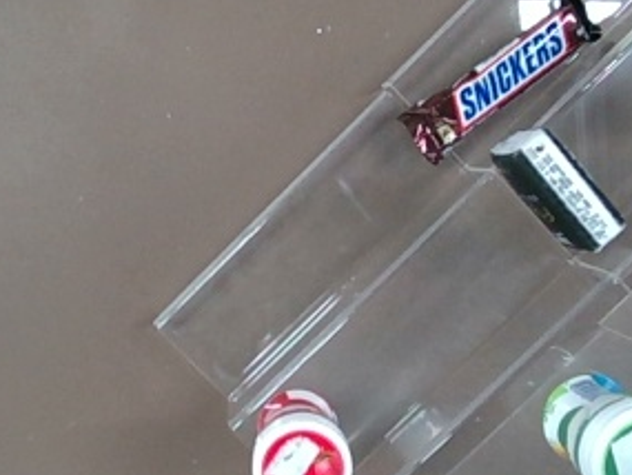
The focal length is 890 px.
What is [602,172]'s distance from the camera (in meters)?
0.613

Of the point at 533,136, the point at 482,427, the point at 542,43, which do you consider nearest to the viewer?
the point at 533,136

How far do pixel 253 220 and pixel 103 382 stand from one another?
0.511 feet

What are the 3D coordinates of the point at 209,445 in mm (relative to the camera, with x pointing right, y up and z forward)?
(-75, -147, 614)

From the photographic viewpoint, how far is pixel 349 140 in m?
0.608

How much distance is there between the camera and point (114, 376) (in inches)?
23.97

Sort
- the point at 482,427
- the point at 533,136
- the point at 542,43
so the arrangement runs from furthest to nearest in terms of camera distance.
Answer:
the point at 482,427
the point at 542,43
the point at 533,136

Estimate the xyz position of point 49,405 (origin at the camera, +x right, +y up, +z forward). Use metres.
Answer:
(-0.188, -0.118, 0.607)

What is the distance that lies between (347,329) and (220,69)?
0.198 metres

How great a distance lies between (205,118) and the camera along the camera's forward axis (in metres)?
0.605

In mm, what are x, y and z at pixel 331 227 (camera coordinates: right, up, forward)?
(10, 6, 612)

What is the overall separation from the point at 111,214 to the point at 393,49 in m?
0.223

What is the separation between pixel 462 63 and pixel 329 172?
0.116 metres

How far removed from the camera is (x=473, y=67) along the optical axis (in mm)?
593

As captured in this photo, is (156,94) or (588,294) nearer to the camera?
(588,294)

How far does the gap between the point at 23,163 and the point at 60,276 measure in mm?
82

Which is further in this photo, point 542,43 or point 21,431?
point 21,431

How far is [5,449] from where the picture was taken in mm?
607

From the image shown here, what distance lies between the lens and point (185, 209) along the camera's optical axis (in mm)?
607

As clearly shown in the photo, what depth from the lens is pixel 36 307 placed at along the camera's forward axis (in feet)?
1.981

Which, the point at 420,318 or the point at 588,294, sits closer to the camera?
the point at 588,294

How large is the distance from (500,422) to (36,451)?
0.323m

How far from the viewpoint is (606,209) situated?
47.7 centimetres
